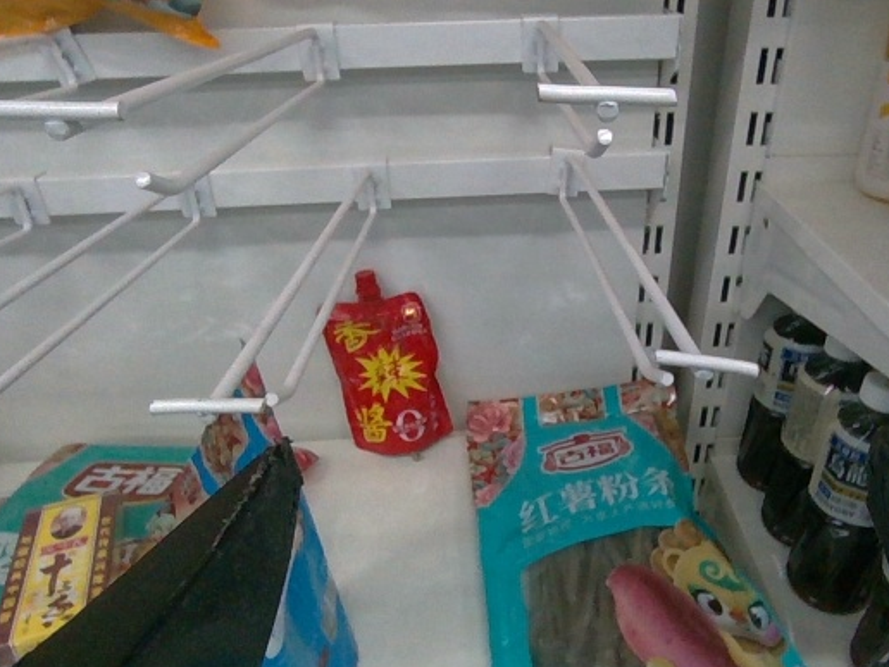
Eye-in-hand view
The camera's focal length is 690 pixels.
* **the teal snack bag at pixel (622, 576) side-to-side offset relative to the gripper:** 2.5 inches right.
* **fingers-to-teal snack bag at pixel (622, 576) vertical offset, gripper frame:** 12.7 inches down.
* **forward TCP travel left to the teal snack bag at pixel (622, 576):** 9.4 inches.
